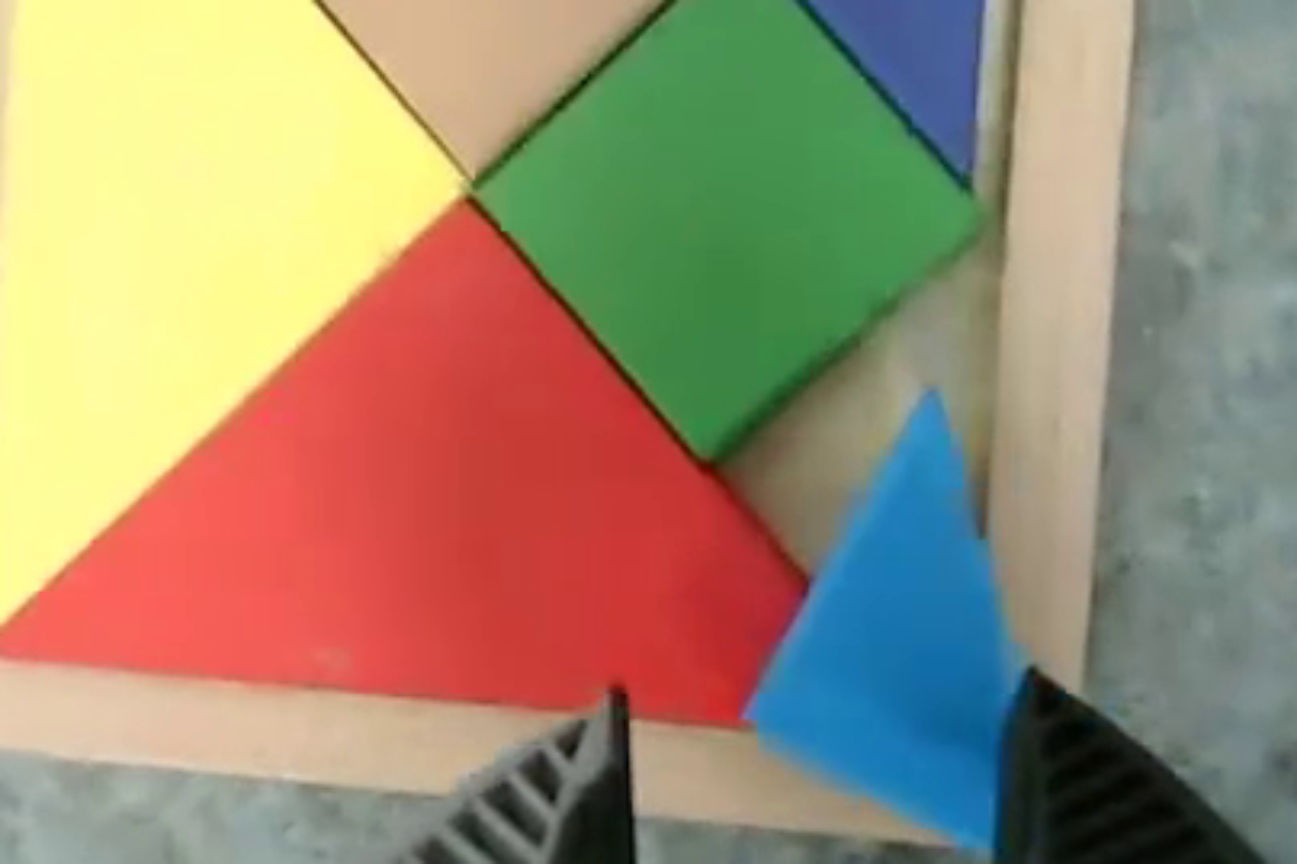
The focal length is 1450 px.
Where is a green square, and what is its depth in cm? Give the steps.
Position in the image: (730, 200)
Endpoints: (589, 327), (865, 81)
Size in the image = √((865 - 589)² + (327 - 81)²) = 370 px
Physical size ≈ 3.8 cm
Distance = focal length · physical size / size in the image = 1450 · 3.8 / 370 = 14.9 cm
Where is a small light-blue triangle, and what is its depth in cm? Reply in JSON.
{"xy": [890, 634], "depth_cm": 14.7}
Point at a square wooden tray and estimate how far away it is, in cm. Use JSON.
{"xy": [1064, 200], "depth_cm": 14.5}
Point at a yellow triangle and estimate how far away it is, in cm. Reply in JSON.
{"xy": [171, 236], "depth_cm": 16.2}
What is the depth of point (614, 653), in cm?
15.8
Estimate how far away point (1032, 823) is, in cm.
11.3
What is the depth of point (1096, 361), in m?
0.146
